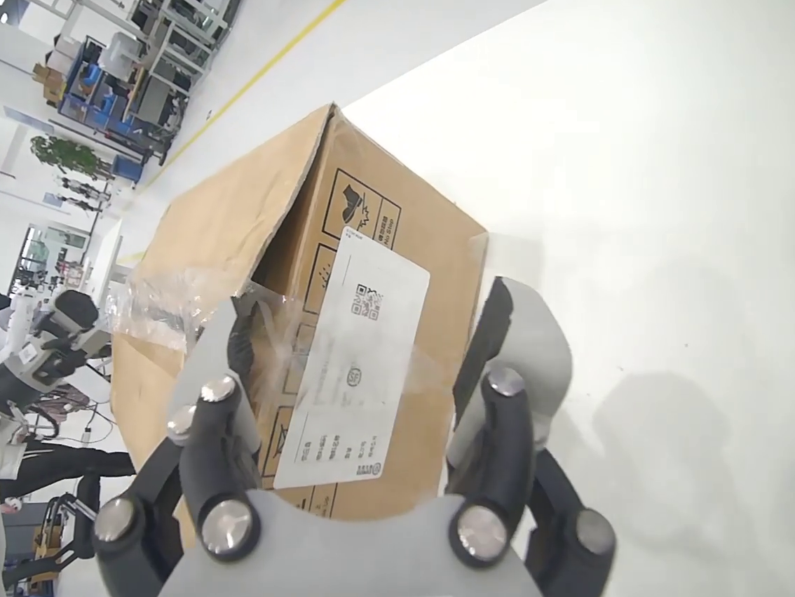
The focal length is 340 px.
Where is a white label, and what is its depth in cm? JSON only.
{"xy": [352, 362], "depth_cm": 18.1}
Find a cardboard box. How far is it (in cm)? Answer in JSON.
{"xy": [228, 237], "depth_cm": 17.6}
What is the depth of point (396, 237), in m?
0.197
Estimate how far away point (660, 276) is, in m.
0.177
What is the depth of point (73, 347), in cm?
39.0
